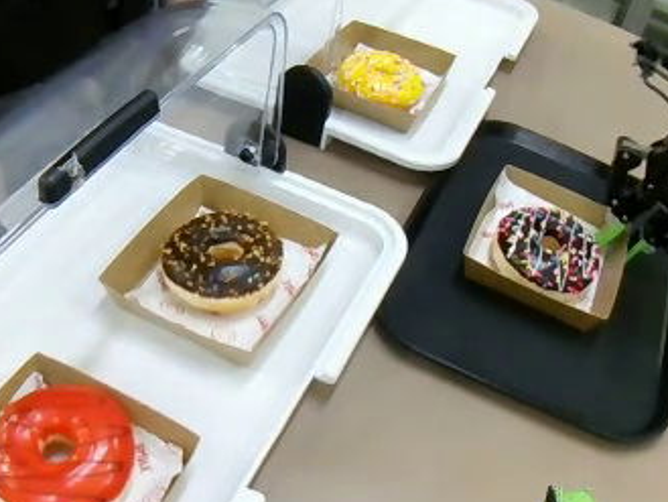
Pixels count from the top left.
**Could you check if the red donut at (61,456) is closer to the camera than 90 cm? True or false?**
True.

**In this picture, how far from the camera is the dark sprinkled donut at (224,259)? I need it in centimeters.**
54 cm.

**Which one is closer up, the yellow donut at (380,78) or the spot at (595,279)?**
The closer one is the spot at (595,279).

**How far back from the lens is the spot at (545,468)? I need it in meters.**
It's roughly 0.48 m from the lens.

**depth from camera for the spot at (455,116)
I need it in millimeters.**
Depth: 753 mm.

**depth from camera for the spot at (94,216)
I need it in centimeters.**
It's about 59 cm away.

